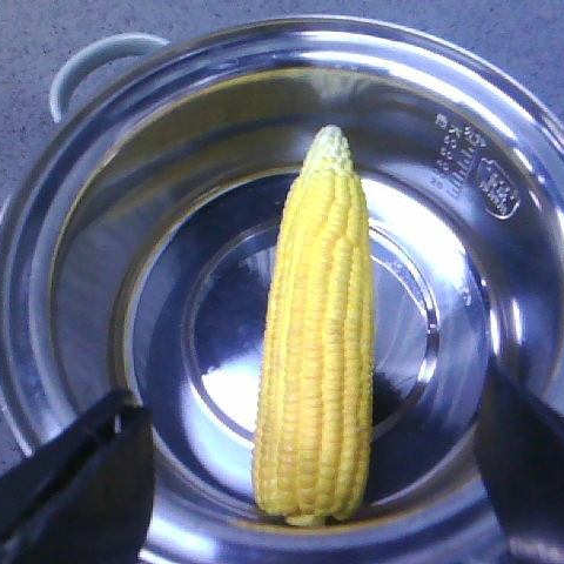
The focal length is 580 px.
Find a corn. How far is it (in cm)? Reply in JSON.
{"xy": [321, 341], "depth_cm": 22.4}
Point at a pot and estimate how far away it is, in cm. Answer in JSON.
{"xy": [81, 235], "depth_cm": 24.6}
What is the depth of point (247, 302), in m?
0.325
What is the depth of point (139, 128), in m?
0.256
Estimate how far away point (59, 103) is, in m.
0.272
